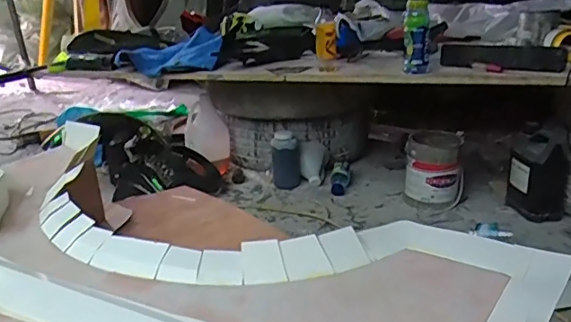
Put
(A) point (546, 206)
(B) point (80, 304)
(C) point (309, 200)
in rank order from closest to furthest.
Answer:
(B) point (80, 304)
(A) point (546, 206)
(C) point (309, 200)

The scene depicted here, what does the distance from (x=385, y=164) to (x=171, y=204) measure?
3.686 ft

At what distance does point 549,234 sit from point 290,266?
1.17 meters

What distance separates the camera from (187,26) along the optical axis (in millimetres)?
2306

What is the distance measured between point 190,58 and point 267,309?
1.27 m

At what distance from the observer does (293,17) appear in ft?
7.50

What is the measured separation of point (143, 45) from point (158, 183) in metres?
0.60

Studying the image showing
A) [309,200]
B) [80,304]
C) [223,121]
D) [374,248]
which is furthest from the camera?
[223,121]

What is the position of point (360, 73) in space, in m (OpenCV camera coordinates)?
(0.210, -0.245, 1.442)

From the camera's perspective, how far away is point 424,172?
157.2 cm

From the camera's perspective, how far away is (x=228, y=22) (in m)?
2.27

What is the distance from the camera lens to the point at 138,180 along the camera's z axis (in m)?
1.64

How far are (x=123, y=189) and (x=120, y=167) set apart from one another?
0.305 feet

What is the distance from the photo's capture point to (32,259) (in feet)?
2.00

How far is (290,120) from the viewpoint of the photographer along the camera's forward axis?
1.83 metres

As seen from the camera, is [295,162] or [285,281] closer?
[285,281]

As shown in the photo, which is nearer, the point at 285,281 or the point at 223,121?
the point at 285,281

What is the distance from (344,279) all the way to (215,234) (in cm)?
43.8

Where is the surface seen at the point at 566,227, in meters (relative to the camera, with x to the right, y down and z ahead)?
(0.782, 0.184, 1.436)

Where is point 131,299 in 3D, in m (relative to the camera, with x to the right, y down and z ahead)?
(-0.153, 0.138, 0.512)

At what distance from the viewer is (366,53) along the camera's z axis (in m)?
1.73

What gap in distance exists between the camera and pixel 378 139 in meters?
2.19
